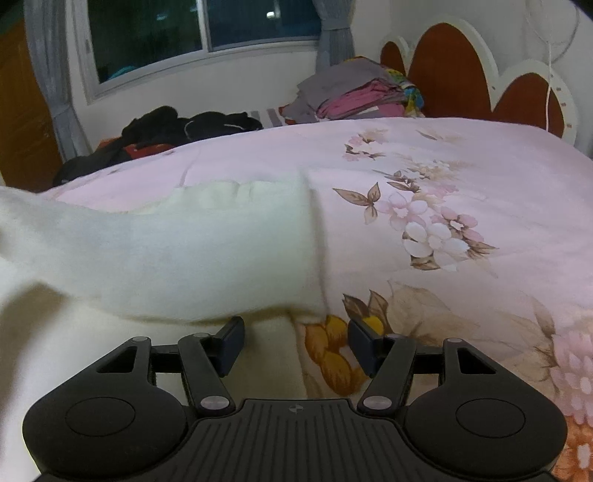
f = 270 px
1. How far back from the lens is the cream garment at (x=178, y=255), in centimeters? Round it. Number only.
21
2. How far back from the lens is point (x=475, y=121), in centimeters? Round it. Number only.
46
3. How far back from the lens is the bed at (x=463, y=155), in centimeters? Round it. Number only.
33
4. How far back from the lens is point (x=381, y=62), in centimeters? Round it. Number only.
145
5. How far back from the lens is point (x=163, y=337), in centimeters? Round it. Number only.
15
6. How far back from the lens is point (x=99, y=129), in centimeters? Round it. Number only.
143
